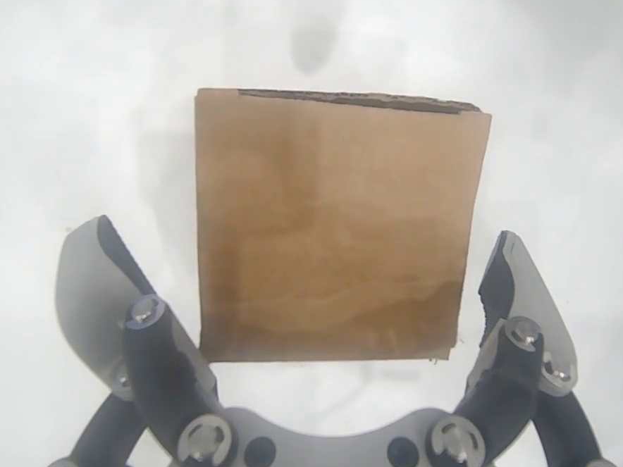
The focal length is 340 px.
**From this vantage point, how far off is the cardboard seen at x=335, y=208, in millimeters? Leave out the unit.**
94

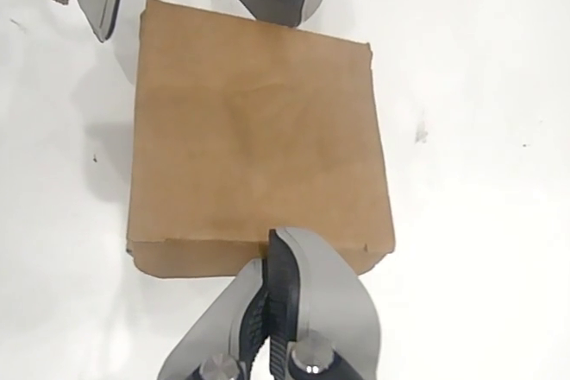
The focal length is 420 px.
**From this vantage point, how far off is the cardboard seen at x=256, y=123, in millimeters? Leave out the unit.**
128

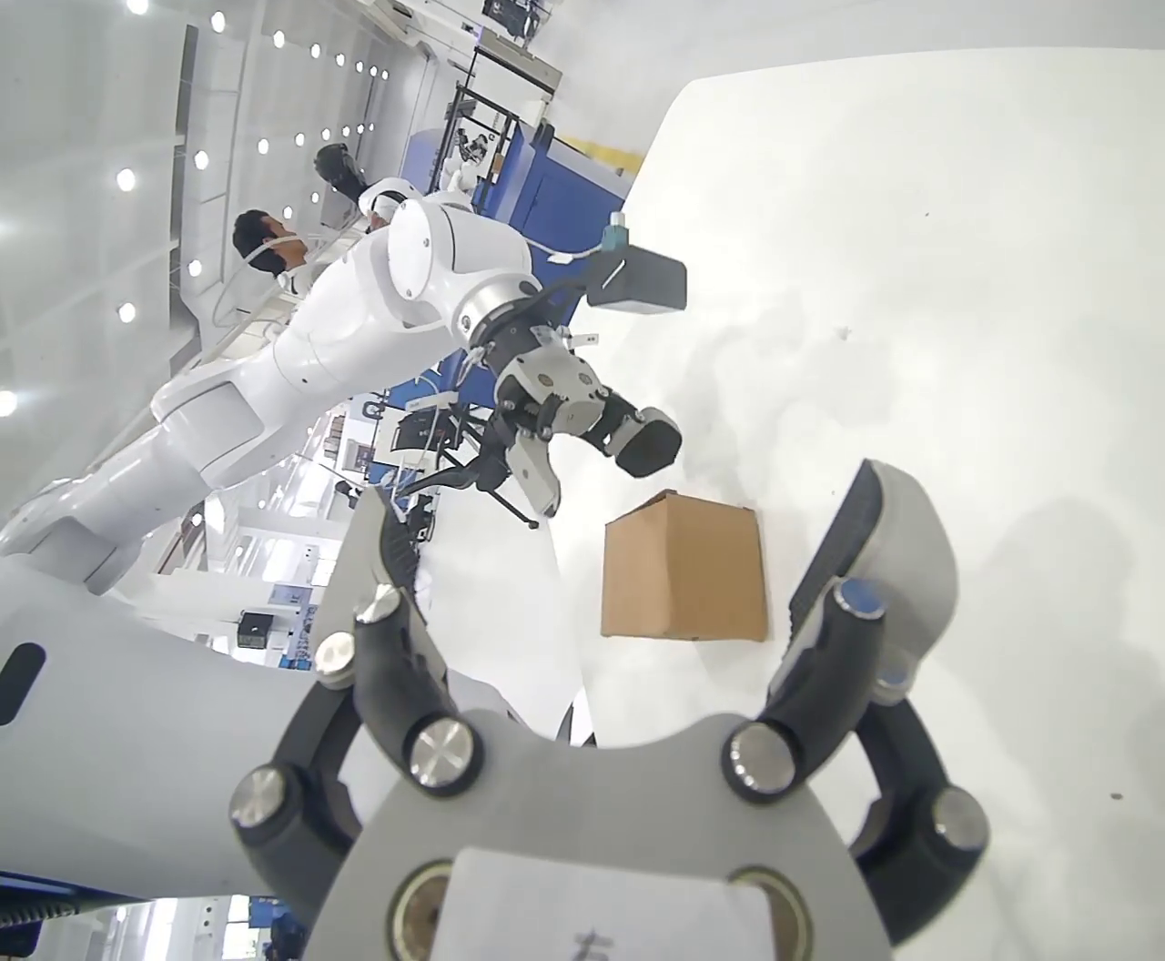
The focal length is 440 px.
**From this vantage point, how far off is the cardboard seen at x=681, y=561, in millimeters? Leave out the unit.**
269

